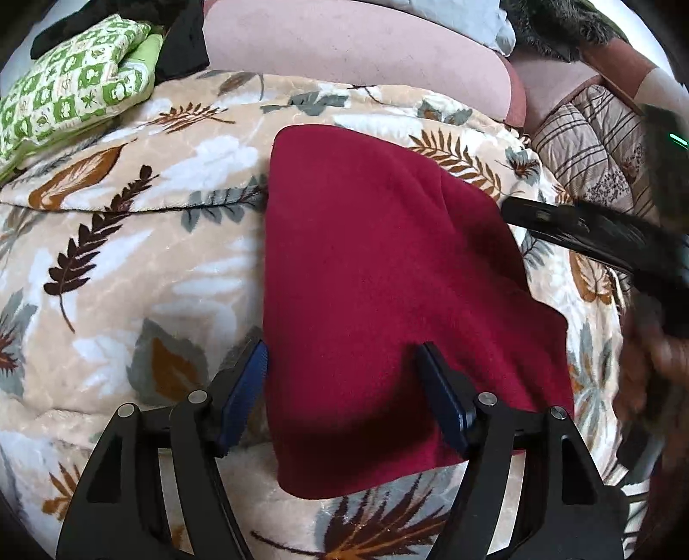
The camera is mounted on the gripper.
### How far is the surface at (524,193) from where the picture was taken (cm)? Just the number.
29.7

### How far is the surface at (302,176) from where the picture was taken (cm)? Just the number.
17.1

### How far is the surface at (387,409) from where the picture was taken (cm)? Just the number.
10.8

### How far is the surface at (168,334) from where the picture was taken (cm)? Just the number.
14.7

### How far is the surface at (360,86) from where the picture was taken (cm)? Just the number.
34.6

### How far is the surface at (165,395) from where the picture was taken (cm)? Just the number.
12.6

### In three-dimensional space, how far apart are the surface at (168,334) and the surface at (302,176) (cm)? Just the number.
14.0

